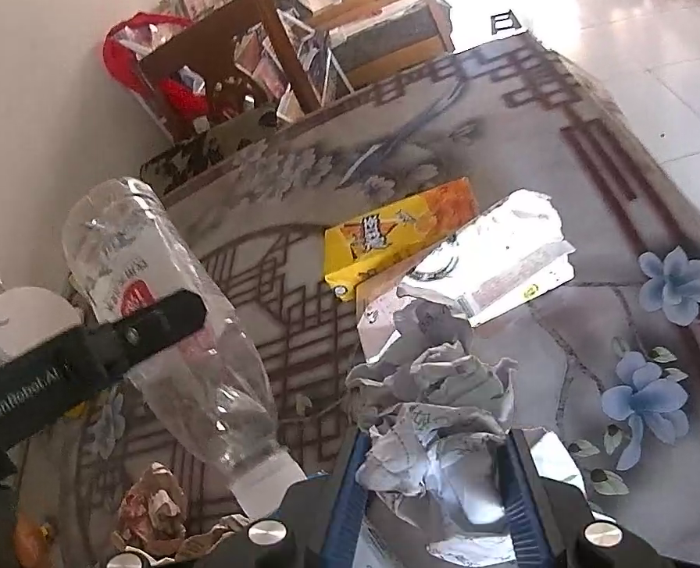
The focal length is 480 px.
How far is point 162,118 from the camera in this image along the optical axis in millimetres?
1235

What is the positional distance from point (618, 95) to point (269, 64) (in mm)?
1303

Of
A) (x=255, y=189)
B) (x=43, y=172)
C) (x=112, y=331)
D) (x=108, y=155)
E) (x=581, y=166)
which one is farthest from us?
(x=108, y=155)

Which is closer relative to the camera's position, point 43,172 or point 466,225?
point 466,225

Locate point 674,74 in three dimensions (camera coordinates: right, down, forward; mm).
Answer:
(1269, -906, 1498)

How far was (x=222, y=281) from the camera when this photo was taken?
536mm

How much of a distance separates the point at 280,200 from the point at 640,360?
44.5 centimetres

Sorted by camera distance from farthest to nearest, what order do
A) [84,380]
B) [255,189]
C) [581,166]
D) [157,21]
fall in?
1. [157,21]
2. [255,189]
3. [581,166]
4. [84,380]

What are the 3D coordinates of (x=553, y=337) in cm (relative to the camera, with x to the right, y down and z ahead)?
(13.4, 3.5, 29.7)

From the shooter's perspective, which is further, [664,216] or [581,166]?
[581,166]

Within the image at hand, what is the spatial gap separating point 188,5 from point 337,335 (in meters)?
1.54

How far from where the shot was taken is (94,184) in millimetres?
980

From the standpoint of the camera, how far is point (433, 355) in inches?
4.88

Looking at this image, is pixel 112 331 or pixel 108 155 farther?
pixel 108 155

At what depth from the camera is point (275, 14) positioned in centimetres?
91.8

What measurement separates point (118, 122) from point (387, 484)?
49.62 inches

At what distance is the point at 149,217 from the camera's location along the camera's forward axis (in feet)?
0.68

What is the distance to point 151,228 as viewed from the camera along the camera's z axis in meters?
0.20

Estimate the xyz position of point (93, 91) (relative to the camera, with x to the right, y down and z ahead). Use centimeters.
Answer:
(-66.9, -49.3, 103.0)

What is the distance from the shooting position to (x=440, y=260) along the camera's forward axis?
1.047 feet

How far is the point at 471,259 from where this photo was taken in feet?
1.05

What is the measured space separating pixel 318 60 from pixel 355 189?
1.43 meters

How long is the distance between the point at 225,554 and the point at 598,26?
8.734ft
